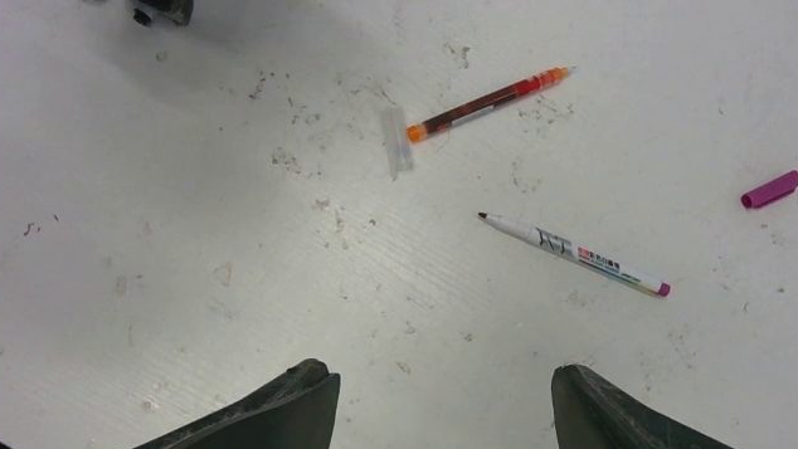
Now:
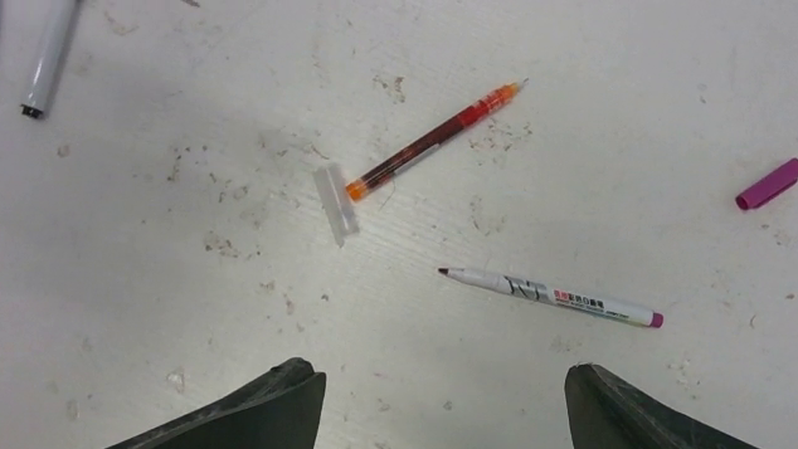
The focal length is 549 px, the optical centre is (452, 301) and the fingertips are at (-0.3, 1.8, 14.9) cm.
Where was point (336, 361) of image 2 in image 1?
[373, 280]
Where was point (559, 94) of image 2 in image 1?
[600, 85]
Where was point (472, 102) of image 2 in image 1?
[527, 77]
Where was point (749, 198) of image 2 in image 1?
[753, 198]
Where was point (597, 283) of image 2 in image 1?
[615, 249]
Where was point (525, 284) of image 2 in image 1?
[553, 238]
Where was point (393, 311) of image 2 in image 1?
[432, 244]
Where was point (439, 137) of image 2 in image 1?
[494, 101]
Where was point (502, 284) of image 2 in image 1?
[533, 235]
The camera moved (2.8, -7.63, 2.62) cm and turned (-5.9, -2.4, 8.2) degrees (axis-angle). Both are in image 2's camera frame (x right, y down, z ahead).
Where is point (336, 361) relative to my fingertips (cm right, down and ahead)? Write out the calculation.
Same point in image 1: (373, 280)
Lens distortion: small
Corrected for the turn = (373, 280) rotated by (5.9, 2.4, -8.2) degrees = (389, 233)
Shift in y = 233 − 361 = -128 px
Pixels from centre = 233 − 301 = -68 px
Depth = (focal length × move down − pixels from centre × move ahead) / shift = (549 × (-7.63) − (-68) × 2.62) / (-128) = (-4188.87 − (-178.16)) / (-128) = -4010.71 / (-128) = 31.3 cm
Right of the camera = (x − centre x) × depth / focal length = (336 − 452) × 31.3 / 549 = -6.6 cm
Down from the camera = (y − centre y) × depth / focal length = (361 − 301) × 31.3 / 549 = 3.4 cm
Offset = (right, down, depth) − fingertips = (-6.6, 3.4, 31.3) − (-0.3, 1.8, 14.9) = (-6.3, 1.6, 16.4) cm
Between the fingers? no
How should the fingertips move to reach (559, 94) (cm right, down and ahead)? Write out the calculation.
Same point in image 1: (600, 85)
Lens distortion: small
Corrected for the turn = (600, 85) rotated by (5.9, 2.4, -8.2) degrees = (594, -8)
Shift in y = -8 − 94 = -102 px
Pixels from centre = -8 − 301 = -309 px
Depth = (focal length × move down − pixels from centre × move ahead) / shift = (549 × (-7.63) − (-309) × 2.62) / (-102) = (-4188.87 − (-809.58)) / (-102) = -3379.29 / (-102) = 33.1 cm
Right of the camera = (x − centre x) × depth / focal length = (559 − 452) × 33.1 / 549 = 6.5 cm
Down from the camera = (y − centre y) × depth / focal length = (94 − 301) × 33.1 / 549 = -12.5 cm
Offset = (right, down, depth) − fingertips = (6.5, -12.5, 33.1) − (-0.3, 1.8, 14.9) = (6.8, -14.3, 18.2) cm
Between the fingers? no
